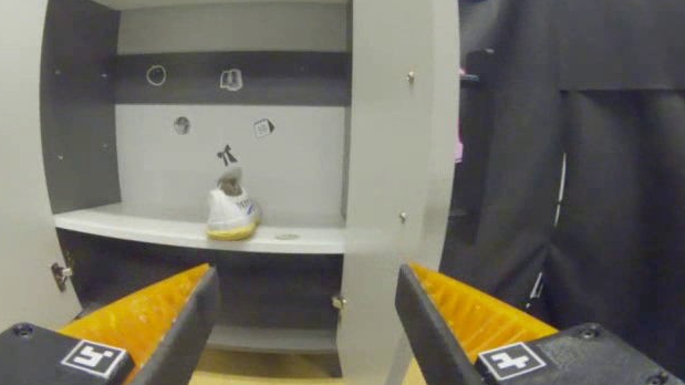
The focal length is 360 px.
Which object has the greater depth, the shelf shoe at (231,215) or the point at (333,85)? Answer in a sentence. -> Of the shelf shoe at (231,215) and the point at (333,85), the camera is farther from the point at (333,85).
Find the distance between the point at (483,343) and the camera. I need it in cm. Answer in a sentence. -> In camera coordinates, the point at (483,343) has a depth of 9.7 cm.
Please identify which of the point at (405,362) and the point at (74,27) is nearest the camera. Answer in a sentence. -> Weighing the point at (405,362) against the point at (74,27) for camera distance, the nearer is the point at (405,362).
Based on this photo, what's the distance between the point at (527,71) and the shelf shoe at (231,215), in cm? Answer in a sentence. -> The distance of the point at (527,71) from the shelf shoe at (231,215) is about 97.2 cm.
